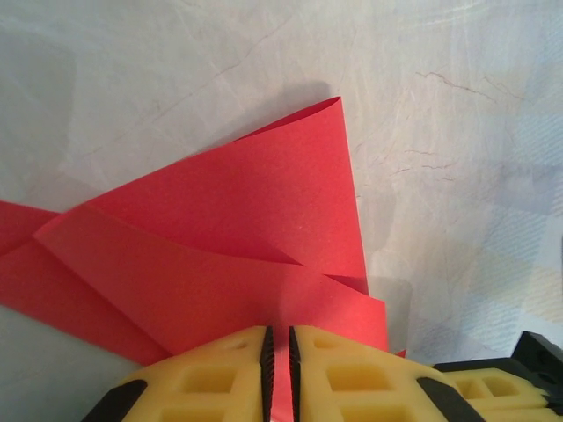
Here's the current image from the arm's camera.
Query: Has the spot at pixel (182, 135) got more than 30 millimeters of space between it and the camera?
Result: yes
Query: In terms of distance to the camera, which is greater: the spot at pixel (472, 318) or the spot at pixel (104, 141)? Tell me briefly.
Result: The spot at pixel (472, 318) is deeper.
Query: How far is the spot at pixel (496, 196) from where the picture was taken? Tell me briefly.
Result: Around 186 millimeters.
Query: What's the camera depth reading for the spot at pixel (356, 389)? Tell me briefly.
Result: I'd say 71 millimeters.
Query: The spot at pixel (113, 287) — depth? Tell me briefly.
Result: The camera is 63 millimeters from the spot at pixel (113, 287).
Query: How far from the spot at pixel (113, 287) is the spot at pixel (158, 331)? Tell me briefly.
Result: The distance is about 14 millimeters.
